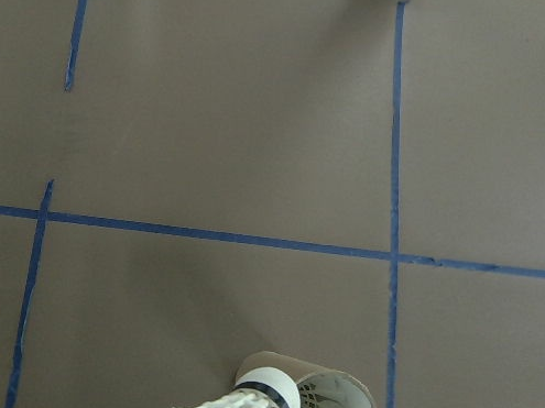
Input: Distance of pixel x=142, y=160 from the lens?
A) 925 mm B) 578 mm
Output: B) 578 mm
Input: Looking at this photo, what's the depth of pixel x=353, y=267?
A) 587 mm B) 383 mm C) 900 mm D) 1380 mm
Output: A) 587 mm
Input: Taking 1000 mm as the threshold, is pixel x=326, y=254 beyond it from the camera?
A) No B) Yes
Output: A) No
Input: Give the depth of pixel x=69, y=328 relative to the camera.
A) 917 mm B) 523 mm
Output: B) 523 mm
